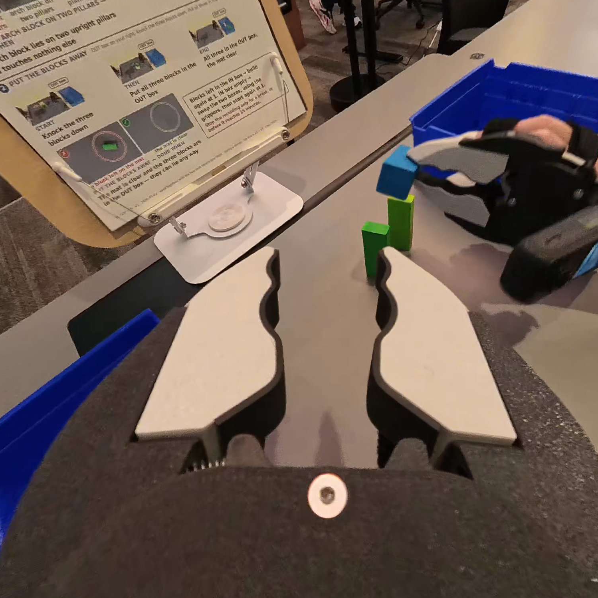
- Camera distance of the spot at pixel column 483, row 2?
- 1030 mm.
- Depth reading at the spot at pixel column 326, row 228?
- 489 mm.
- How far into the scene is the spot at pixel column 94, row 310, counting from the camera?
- 511 mm.
